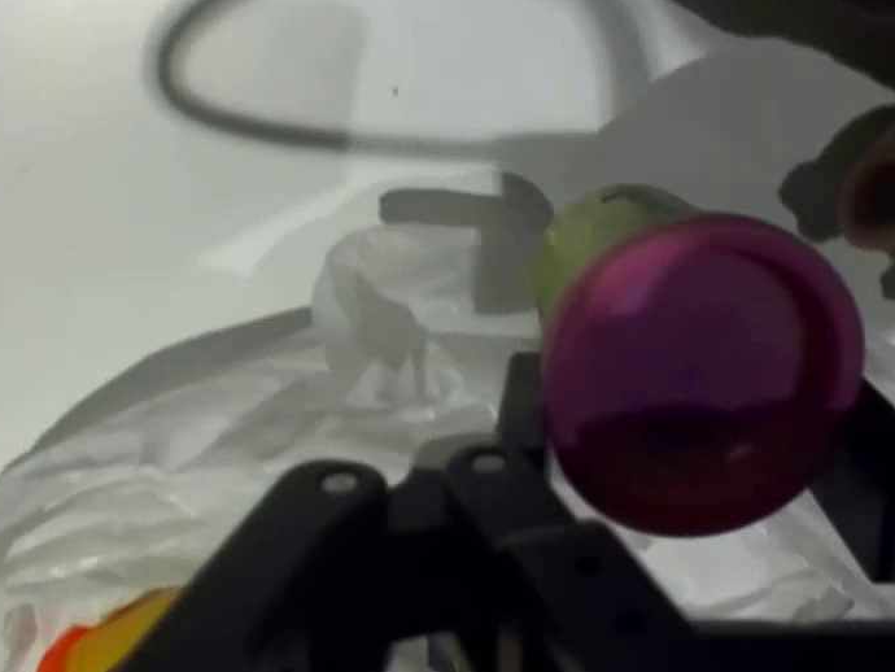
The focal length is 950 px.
Question: Would a ruler show the purple lid as wider than 6.7 centimetres?
(A) Yes
(B) No
Answer: (B) No

Question: From where this photo was taken, how far away is the purple lid?
(A) 9.7 centimetres
(B) 14.9 centimetres
(C) 22.8 centimetres
Answer: (B) 14.9 centimetres

